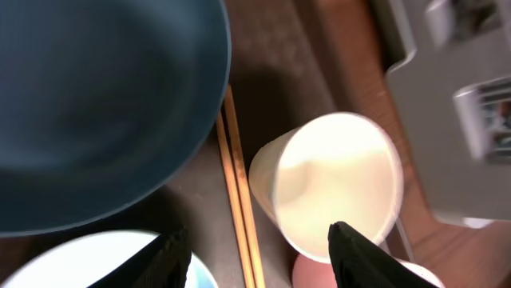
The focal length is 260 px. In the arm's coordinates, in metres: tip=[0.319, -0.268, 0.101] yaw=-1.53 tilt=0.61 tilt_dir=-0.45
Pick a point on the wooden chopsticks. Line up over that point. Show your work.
Wooden chopsticks: pixel (239, 184)
Where the gripper would land: (211, 198)
Gap right in the image ~ 0.020 m
Gap up in the image ~ 0.011 m
Image right, in the arm's axes = (cos(yaw), sin(yaw)) = (cos(-1.53), sin(-1.53)) = (0.041, -0.999)
Image up, in the arm's axes = (-sin(yaw), cos(yaw)) = (0.999, 0.041)
Move = gap right * image right + gap up * image up = 0.020 * (0.041, -0.999) + 0.011 * (0.999, 0.041) = (0.012, -0.020) m
Goal = tip + move = (0.319, -0.268) + (0.012, -0.020) = (0.331, -0.288) m
Length of the move = sqrt(0.012**2 + (-0.020)**2) = 0.023 m
Already lined up (within 0.02 m)? 0.023 >= 0.02, so no
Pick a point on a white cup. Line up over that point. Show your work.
White cup: pixel (335, 180)
Where the gripper would land: (211, 198)
Gap right in the image ~ 0.079 m
Gap up in the image ~ 0.016 m
Image right, in the arm's axes = (cos(yaw), sin(yaw)) = (cos(-1.53), sin(-1.53)) = (0.041, -0.999)
Image up, in the arm's axes = (-sin(yaw), cos(yaw)) = (0.999, 0.041)
Move = gap right * image right + gap up * image up = 0.079 * (0.041, -0.999) + 0.016 * (0.999, 0.041) = (0.019, -0.078) m
Goal = tip + move = (0.319, -0.268) + (0.019, -0.078) = (0.338, -0.346) m
Length of the move = sqrt(0.019**2 + (-0.078)**2) = 0.080 m
Already lined up (within 0.02 m)? 0.080 >= 0.02, so no
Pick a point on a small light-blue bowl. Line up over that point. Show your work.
Small light-blue bowl: pixel (88, 264)
Where the gripper would land: (211, 198)
Gap right in the image ~ -0.076 m
Gap up in the image ~ -0.035 m
Image right, in the arm's axes = (cos(yaw), sin(yaw)) = (cos(-1.53), sin(-1.53)) = (0.041, -0.999)
Image up, in the arm's axes = (-sin(yaw), cos(yaw)) = (0.999, 0.041)
Move = gap right * image right + gap up * image up = -0.076 * (0.041, -0.999) + (-0.035) * (0.999, 0.041) = (-0.038, 0.074) m
Goal = tip + move = (0.319, -0.268) + (-0.038, 0.074) = (0.281, -0.194) m
Length of the move = sqrt((-0.038)**2 + 0.074**2) = 0.083 m
Already lined up (within 0.02 m)? 0.083 >= 0.02, so no
